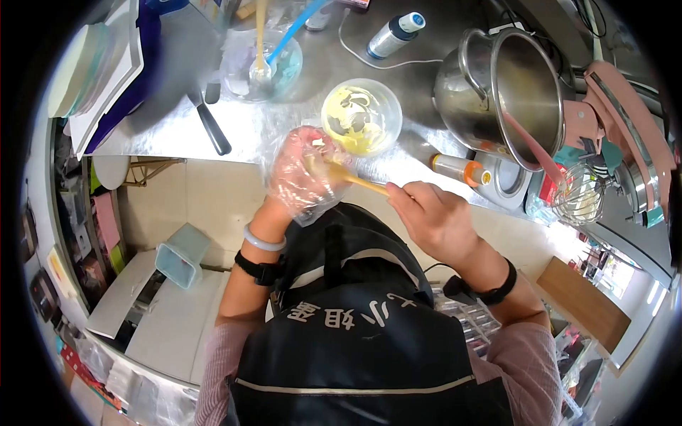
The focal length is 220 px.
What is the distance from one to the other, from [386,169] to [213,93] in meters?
0.365

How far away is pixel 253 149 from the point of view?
1.121 feet

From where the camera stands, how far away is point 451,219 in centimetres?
20.8

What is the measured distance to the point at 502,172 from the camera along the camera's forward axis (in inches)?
17.87

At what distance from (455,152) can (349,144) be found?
259 millimetres

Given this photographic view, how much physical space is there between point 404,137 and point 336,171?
0.208 meters

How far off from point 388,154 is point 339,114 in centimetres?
12.3

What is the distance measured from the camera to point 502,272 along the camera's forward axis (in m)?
0.235

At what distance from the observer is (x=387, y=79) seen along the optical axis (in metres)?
0.355

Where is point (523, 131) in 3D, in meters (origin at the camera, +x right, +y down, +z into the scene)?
(0.290, -0.148, 0.265)

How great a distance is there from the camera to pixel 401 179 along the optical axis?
430 millimetres

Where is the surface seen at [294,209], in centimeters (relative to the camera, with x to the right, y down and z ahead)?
(-6.9, -1.1, 24.8)

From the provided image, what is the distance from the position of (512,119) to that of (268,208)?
0.425 metres

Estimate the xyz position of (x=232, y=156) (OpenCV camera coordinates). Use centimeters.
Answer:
(-21.8, -11.2, 34.0)

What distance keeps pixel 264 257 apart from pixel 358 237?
19.1 cm

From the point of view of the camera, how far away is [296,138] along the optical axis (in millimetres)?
224

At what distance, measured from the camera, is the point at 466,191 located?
19.35 inches

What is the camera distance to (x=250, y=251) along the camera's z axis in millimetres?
283
